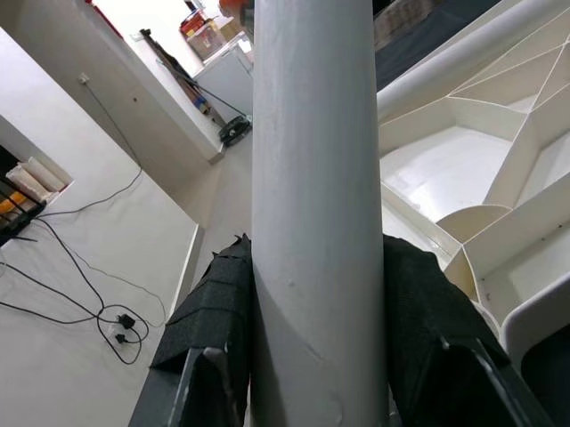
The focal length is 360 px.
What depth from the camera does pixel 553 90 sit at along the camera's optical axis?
282 mm

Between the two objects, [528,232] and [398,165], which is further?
[398,165]

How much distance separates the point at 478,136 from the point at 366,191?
298 mm

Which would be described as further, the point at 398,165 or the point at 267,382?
the point at 398,165

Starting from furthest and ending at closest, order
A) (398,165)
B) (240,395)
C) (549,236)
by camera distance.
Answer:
(398,165) > (549,236) > (240,395)

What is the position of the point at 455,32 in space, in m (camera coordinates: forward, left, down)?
(0.538, -0.248, -0.269)

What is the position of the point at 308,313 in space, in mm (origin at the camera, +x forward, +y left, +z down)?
(74, -4, 20)

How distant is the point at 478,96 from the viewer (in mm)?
340

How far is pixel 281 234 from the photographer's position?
79 mm

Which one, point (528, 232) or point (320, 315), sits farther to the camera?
point (528, 232)

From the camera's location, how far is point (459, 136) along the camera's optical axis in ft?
1.137

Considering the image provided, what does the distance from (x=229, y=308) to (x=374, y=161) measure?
0.153ft

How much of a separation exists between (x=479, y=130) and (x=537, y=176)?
90mm

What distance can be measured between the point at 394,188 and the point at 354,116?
277 mm

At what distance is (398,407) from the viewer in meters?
0.070

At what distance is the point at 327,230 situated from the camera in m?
0.077

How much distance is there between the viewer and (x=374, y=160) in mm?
86

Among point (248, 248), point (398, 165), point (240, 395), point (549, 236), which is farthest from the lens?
point (398, 165)

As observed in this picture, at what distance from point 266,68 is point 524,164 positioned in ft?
0.804

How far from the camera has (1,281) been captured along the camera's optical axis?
1.158 metres

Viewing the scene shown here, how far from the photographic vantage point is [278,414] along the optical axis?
7.3cm

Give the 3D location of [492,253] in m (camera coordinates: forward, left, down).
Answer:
(0.219, -0.124, 0.025)
